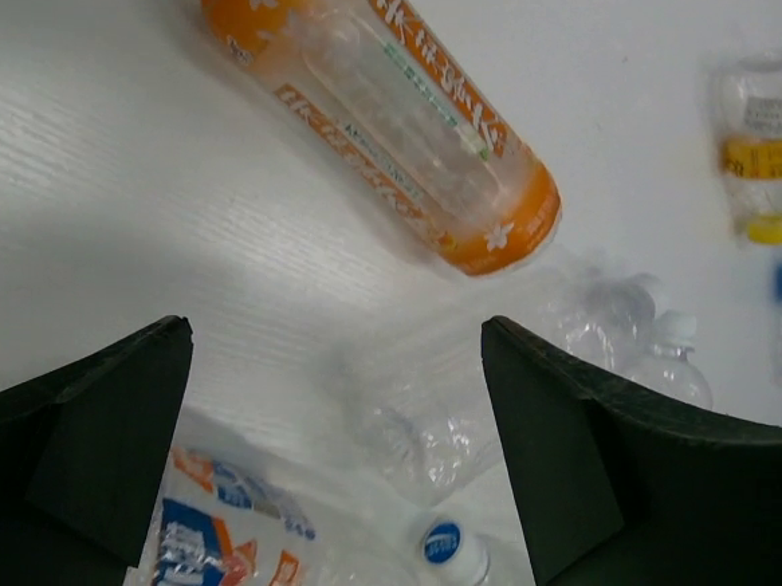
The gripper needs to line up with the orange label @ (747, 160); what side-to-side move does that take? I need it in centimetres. Should be 29.8 cm right.
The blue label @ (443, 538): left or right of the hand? Should be right.
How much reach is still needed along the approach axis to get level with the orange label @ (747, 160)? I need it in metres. Estimated 0.225 m.
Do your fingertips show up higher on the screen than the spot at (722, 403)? Yes.
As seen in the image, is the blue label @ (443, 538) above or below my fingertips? In the image, the blue label @ (443, 538) is below the fingertips.
